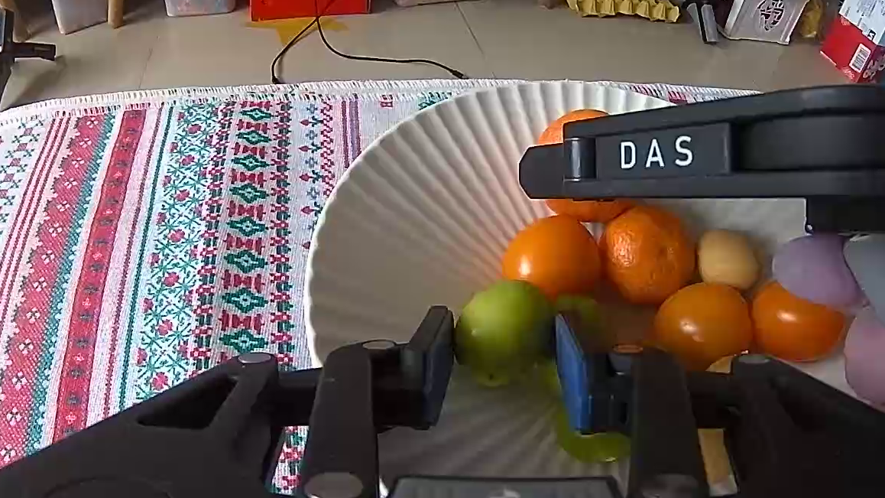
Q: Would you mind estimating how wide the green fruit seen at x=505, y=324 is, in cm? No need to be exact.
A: 3 cm
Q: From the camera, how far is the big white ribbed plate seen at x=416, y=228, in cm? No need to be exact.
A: 19 cm
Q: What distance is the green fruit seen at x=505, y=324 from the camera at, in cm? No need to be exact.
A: 14 cm
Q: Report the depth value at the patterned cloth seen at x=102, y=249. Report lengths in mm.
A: 188 mm
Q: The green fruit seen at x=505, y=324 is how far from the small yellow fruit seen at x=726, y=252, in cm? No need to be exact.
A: 10 cm
